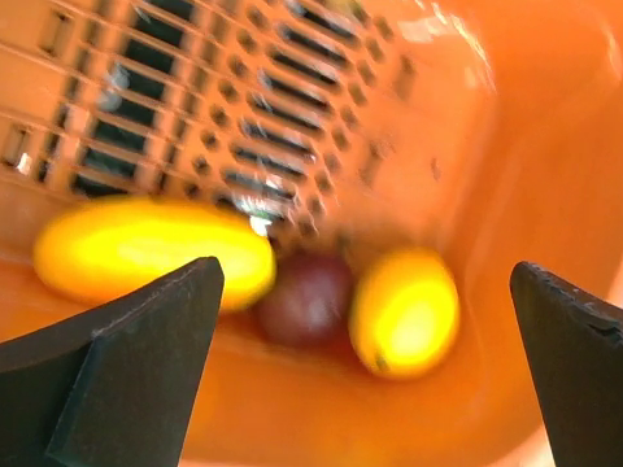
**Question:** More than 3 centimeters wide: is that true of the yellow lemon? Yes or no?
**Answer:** yes

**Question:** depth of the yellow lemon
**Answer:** 30 centimeters

